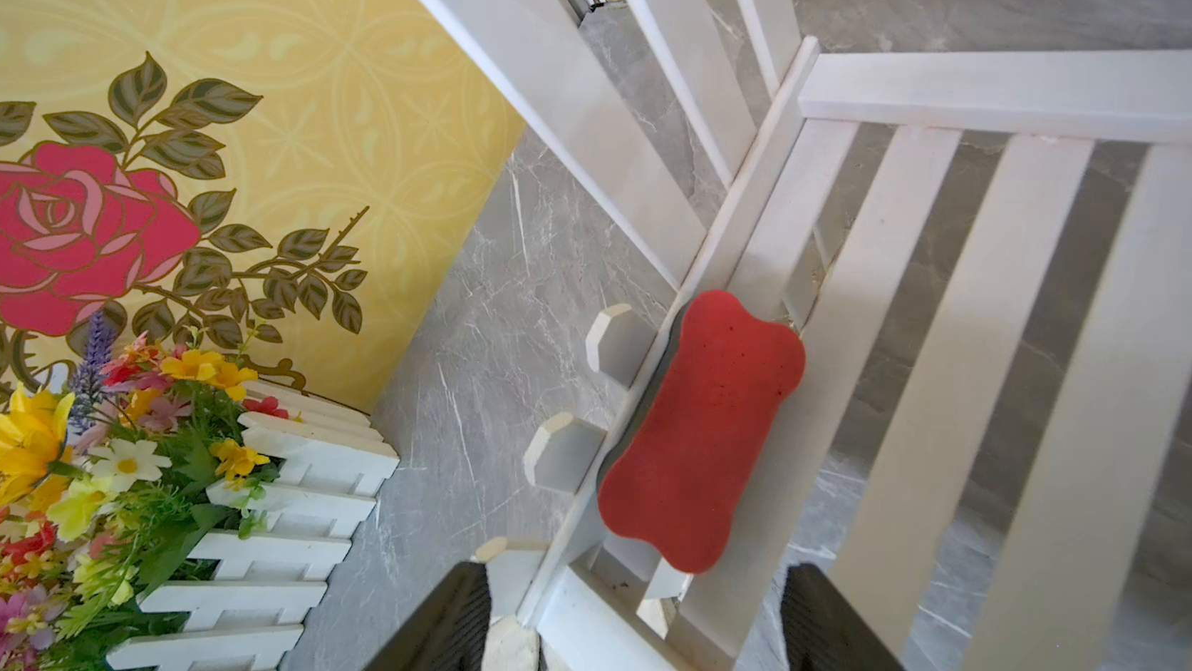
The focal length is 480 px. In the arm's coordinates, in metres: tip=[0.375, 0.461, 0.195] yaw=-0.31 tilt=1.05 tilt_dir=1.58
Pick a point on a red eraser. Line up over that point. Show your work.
Red eraser: pixel (670, 491)
Spot straight below the gripper: (720, 594)
Error right in the picture: about -0.004 m
Error up in the picture: about 0.024 m
Picture right, in the arm's axes = (cos(yaw), sin(yaw)) = (cos(-0.31), sin(-0.31)) = (0.952, -0.305)
Picture up, in the arm's axes = (-sin(yaw), cos(yaw)) = (0.305, 0.952)
Move = error right * picture right + error up * picture up = -0.004 * (0.952, -0.305) + 0.024 * (0.305, 0.952) = (0.004, 0.024) m
Goal = tip + move = (0.375, 0.461) + (0.004, 0.024) = (0.379, 0.485) m
Length of the move = sqrt(0.004^2 + 0.024^2) = 0.024 m
Lined up before moving (within 0.02 m)? 0.024 >= 0.02, so no
